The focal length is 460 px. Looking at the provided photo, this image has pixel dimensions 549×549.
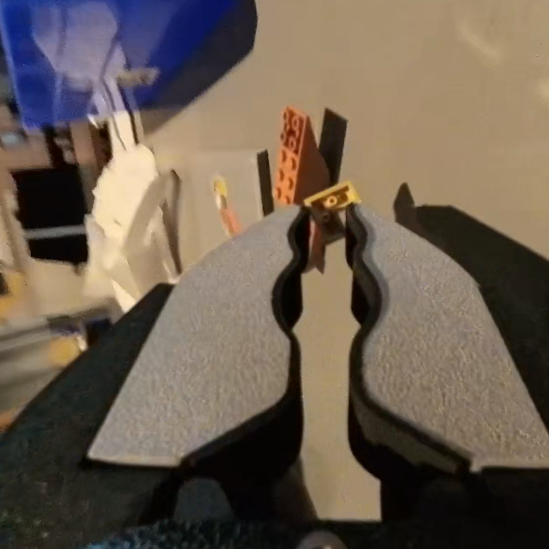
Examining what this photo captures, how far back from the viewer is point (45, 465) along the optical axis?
0.068 m

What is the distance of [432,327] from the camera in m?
0.082

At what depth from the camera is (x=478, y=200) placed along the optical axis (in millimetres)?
122

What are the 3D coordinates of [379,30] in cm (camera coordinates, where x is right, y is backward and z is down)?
(3.5, -14.2, -8.0)

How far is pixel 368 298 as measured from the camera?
0.091 metres

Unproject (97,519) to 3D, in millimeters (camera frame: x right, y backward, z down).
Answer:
(-21, -61, 30)

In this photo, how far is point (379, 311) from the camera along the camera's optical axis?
8.7 cm

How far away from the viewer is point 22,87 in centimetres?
29.7

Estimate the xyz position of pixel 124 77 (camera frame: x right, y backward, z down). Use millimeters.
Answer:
(-102, -333, -141)

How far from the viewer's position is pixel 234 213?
28.6 cm

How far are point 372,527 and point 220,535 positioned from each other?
0.017 metres

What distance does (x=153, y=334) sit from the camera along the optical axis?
8.6 centimetres

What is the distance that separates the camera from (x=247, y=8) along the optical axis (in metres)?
0.222
